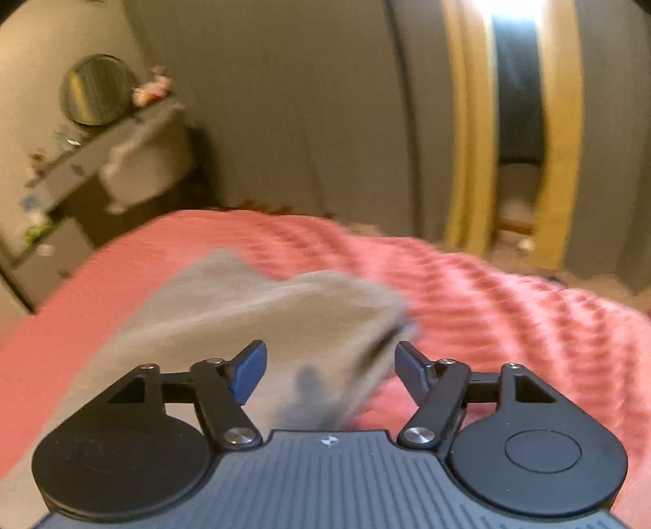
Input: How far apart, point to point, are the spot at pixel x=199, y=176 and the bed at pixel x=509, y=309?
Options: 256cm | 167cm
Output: 167cm
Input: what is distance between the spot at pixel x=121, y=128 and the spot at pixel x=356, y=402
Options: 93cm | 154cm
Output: 154cm
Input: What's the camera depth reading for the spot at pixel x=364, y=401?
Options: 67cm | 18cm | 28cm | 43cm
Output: 18cm
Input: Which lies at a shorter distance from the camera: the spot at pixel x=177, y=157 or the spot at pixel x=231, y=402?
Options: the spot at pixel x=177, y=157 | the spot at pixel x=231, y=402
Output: the spot at pixel x=231, y=402
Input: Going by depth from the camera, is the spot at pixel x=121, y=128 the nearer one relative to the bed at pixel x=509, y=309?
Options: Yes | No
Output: No
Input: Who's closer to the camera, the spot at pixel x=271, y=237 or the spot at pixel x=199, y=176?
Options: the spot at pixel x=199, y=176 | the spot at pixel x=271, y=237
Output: the spot at pixel x=271, y=237
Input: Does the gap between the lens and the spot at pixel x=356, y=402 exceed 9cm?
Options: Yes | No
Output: Yes
